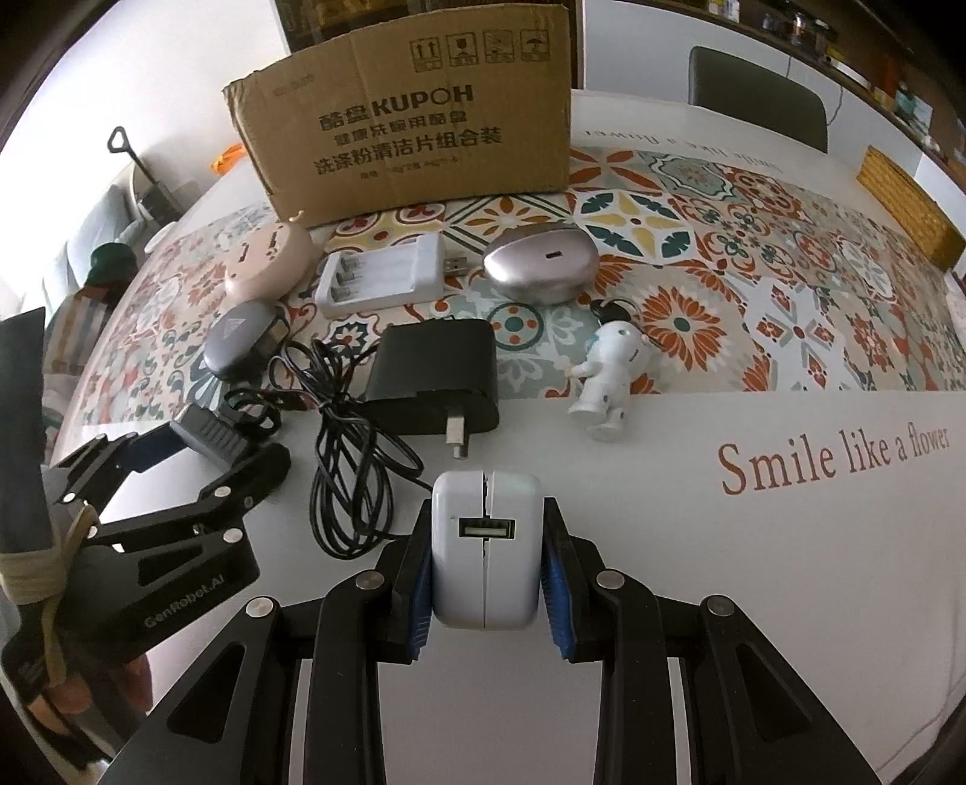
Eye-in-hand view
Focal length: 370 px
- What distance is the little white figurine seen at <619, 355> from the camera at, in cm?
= 14.3
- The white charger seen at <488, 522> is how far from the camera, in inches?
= 3.4
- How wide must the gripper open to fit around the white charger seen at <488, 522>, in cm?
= 2.7
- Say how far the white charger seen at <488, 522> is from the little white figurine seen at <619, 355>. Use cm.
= 9.2
